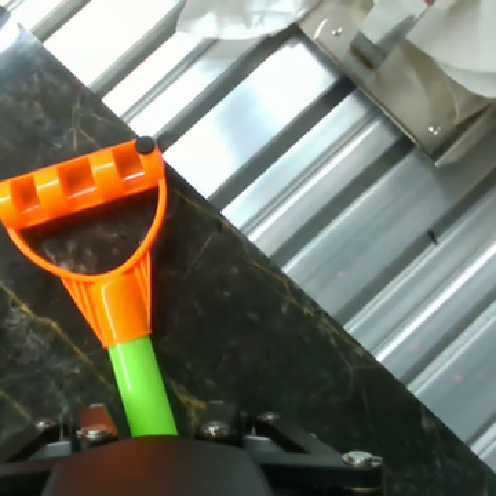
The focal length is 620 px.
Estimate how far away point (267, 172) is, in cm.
29.8
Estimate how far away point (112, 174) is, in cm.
27.9
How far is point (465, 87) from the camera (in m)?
0.287
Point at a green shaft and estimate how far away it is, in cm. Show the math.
Position in the image: (132, 358)
Endpoints: (122, 396), (163, 384)
Size in pixels = √((163 − 122)² + (396 − 384)²) = 43 px
Real size ≈ 1.8 cm
Depth = focal length × real size / size in pixels = 620 × 1.8 / 43 = 26.0 cm
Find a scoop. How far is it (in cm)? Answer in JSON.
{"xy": [121, 171], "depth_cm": 28.4}
